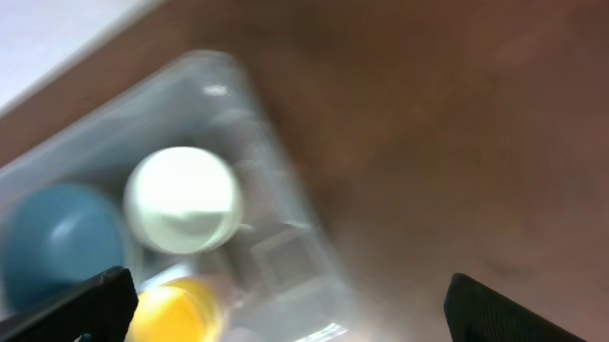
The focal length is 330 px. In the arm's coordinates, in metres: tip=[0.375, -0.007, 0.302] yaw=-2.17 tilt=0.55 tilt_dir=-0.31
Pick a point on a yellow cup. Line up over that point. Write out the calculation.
Yellow cup: pixel (178, 319)
Spot straight below the gripper: (329, 231)
Gap right in the picture ≈ -0.132 m
Gap up in the picture ≈ -0.076 m
Picture right, in the arm's axes = (cos(yaw), sin(yaw)) = (cos(-2.17), sin(-2.17)) = (-0.564, -0.826)
Picture up, in the arm's axes = (-sin(yaw), cos(yaw)) = (0.826, -0.564)
Move = gap right × picture right + gap up × picture up = -0.132 × (-0.564, -0.826) + (-0.076) × (0.826, -0.564) = (0.012, 0.152) m
Target = tip + move = (0.375, -0.007) + (0.012, 0.152) = (0.387, 0.145) m
Length of the move = √(0.012² + 0.152²) = 0.152 m
Already lined up (within 0.02 m)? 0.152 ≥ 0.02, so no
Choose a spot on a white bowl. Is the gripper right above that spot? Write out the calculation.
White bowl: pixel (182, 195)
Spot straight below the gripper: (329, 231)
Gap right in the picture ≈ -0.173 m
Gap up in the picture ≈ 0.042 m
Picture right, in the arm's axes = (cos(yaw), sin(yaw)) = (cos(-2.17), sin(-2.17)) = (-0.564, -0.826)
Picture up, in the arm's axes = (-sin(yaw), cos(yaw)) = (0.826, -0.564)
Move = gap right × picture right + gap up × picture up = -0.173 × (-0.564, -0.826) + 0.042 × (0.826, -0.564) = (0.132, 0.119) m
Target = tip + move = (0.375, -0.007) + (0.132, 0.119) = (0.507, 0.112) m
Length of the move = √(0.132² + 0.119²) = 0.178 m
Lined up (within 0.02 m)? 0.178 ≥ 0.02, so no
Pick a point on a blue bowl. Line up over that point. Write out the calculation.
Blue bowl: pixel (64, 241)
Spot straight below the gripper: (329, 231)
Gap right in the picture ≈ -0.332 m
Gap up in the picture ≈ -0.017 m
Picture right, in the arm's axes = (cos(yaw), sin(yaw)) = (cos(-2.17), sin(-2.17)) = (-0.564, -0.826)
Picture up, in the arm's axes = (-sin(yaw), cos(yaw)) = (0.826, -0.564)
Move = gap right × picture right + gap up × picture up = -0.332 × (-0.564, -0.826) + (-0.017) × (0.826, -0.564) = (0.173, 0.284) m
Target = tip + move = (0.375, -0.007) + (0.173, 0.284) = (0.548, 0.277) m
Length of the move = √(0.173² + 0.284²) = 0.333 m
Already lined up (within 0.02 m)? 0.333 ≥ 0.02, so no
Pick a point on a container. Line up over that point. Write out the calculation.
Container: pixel (191, 108)
Spot straight below the gripper: (329, 231)
Gap right in the picture ≈ -0.185 m
Gap up in the picture ≈ 0.163 m
Picture right, in the arm's axes = (cos(yaw), sin(yaw)) = (cos(-2.17), sin(-2.17)) = (-0.564, -0.826)
Picture up, in the arm's axes = (-sin(yaw), cos(yaw)) = (0.826, -0.564)
Move = gap right × picture right + gap up × picture up = -0.185 × (-0.564, -0.826) + 0.163 × (0.826, -0.564) = (0.239, 0.061) m
Target = tip + move = (0.375, -0.007) + (0.239, 0.061) = (0.614, 0.054) m
Length of the move = √(0.239² + 0.061²) = 0.247 m
Already lined up (within 0.02 m)? 0.247 ≥ 0.02, so no
